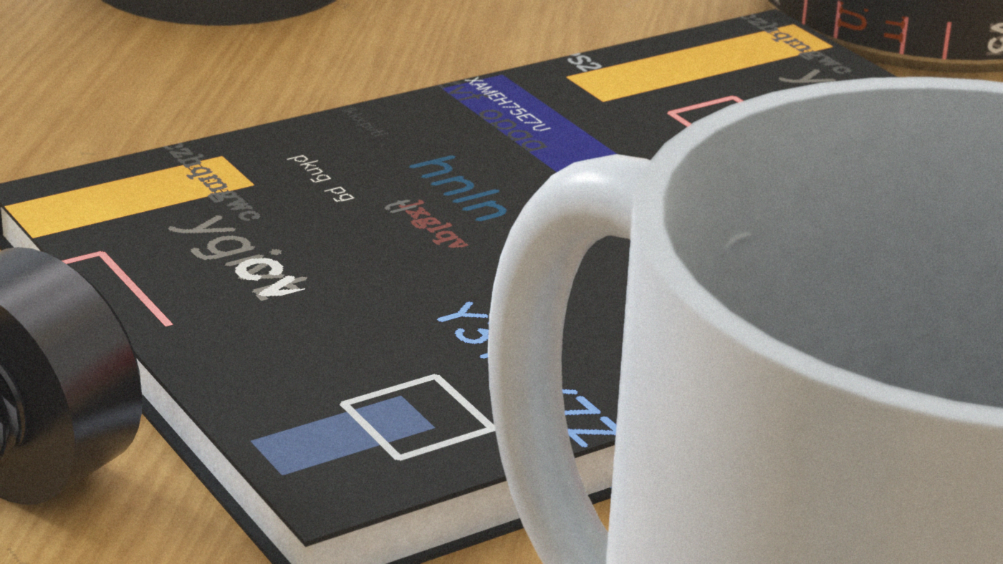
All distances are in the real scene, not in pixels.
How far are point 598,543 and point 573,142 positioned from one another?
0.163 metres

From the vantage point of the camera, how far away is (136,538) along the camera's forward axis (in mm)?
347

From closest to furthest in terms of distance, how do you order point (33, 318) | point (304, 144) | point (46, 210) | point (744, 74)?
point (33, 318)
point (46, 210)
point (304, 144)
point (744, 74)

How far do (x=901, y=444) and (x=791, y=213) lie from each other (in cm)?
6.6

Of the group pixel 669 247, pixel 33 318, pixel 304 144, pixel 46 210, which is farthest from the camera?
pixel 304 144

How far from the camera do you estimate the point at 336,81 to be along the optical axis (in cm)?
49.7

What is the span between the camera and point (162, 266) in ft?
1.307

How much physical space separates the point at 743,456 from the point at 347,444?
147 mm

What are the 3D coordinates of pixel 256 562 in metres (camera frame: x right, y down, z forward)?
(-0.038, 0.043, 0.343)

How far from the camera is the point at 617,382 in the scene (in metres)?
0.370

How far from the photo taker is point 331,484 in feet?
1.120

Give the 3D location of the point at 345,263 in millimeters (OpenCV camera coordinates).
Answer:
(-28, -3, 402)

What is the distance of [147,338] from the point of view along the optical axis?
1.236ft

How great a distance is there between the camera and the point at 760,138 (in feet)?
0.836

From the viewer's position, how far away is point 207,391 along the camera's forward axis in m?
0.363

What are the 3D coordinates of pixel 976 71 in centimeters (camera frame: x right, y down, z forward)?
(11.0, -4.9, 51.3)

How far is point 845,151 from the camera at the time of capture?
26.2 cm

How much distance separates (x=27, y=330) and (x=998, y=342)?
0.474 feet

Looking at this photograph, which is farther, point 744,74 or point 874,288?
point 744,74

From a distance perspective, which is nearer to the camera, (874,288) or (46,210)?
(874,288)

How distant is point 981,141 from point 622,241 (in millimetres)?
154

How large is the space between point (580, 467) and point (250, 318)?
67mm

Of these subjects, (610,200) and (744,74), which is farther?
(744,74)
